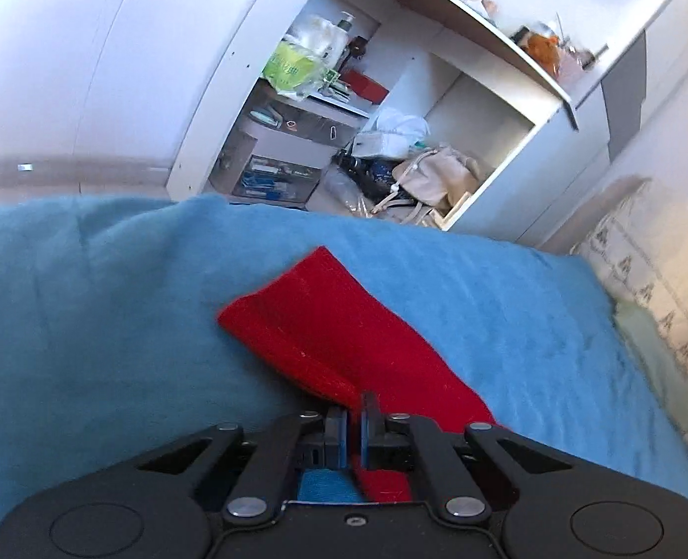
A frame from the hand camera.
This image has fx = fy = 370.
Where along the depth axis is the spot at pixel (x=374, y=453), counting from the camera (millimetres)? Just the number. 93
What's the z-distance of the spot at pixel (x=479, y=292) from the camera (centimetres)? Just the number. 31.3
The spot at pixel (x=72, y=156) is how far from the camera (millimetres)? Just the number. 640
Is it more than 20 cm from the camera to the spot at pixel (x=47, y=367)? No
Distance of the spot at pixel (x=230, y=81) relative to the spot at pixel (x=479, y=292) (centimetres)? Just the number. 64.6
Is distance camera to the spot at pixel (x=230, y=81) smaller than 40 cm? No
